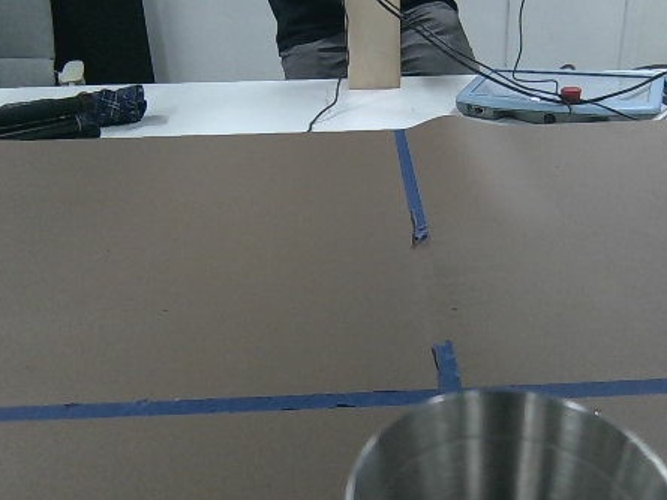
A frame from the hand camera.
- Please report the distance between the lens and the spot at [495, 494]. [centimetres] Return JSON.
- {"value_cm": 13.7}
- depth from camera for the spot at [33, 434]
[centimetres] Return JSON.
- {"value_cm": 29.9}
- I want to know how far the spot at [189, 225] is from the camera. [centimetres] Return JSON.
- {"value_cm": 48.5}
- Estimate the extra distance from the camera to the spot at [281, 216] compared with the spot at [450, 321]. [centimetres] Return JSON.
- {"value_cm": 13.4}
- please estimate depth for the spot at [143, 117]
[centimetres] Return JSON.
- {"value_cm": 113.9}
